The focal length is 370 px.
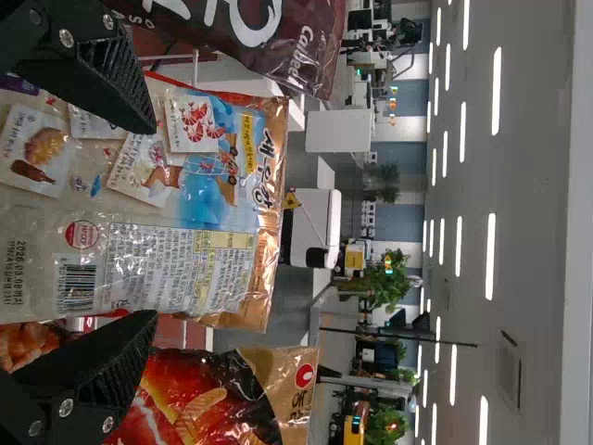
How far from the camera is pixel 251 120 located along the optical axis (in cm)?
24.6

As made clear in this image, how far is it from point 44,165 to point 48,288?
6.2 cm

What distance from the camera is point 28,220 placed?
177mm

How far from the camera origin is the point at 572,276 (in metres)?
0.203

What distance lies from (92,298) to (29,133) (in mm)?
89

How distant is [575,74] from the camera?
20.8 centimetres

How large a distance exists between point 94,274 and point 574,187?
269mm

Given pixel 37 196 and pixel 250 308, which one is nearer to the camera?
pixel 37 196

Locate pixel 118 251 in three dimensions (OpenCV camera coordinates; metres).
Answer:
(-0.099, 0.017, 0.197)

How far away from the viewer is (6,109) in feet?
0.567

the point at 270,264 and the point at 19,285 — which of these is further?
the point at 270,264

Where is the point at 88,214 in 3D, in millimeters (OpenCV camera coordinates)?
(-111, -3, 190)

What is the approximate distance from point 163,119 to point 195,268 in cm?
9.0

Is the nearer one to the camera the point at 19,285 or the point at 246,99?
the point at 19,285

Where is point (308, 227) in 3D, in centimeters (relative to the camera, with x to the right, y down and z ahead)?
(6.6, 6.4, 325.6)

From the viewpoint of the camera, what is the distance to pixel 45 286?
183 millimetres

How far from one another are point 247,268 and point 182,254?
46mm

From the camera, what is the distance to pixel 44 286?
0.182 m

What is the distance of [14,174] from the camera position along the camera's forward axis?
0.174 metres

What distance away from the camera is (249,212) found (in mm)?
242

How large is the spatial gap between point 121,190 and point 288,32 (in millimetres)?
148
